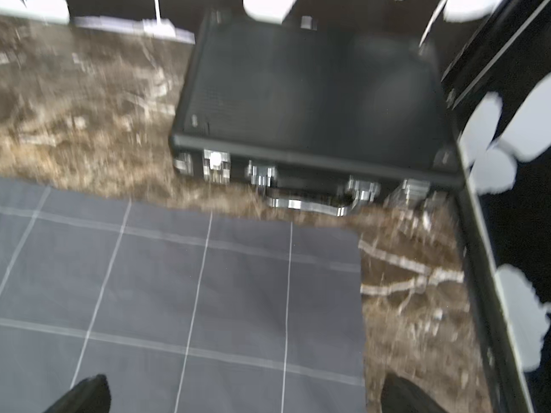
Between the black latched case at (x=314, y=96) and the pillowcase at (x=102, y=294), the lens is nearest to the pillowcase.
Seen from the camera, point (x=434, y=317) lies at a depth of 300 millimeters.
From where the picture was taken, point (x=220, y=86) is about 304 millimeters away.
Behind point (x=532, y=360), at a greater camera distance, sits point (x=484, y=178), by 109 millimeters.
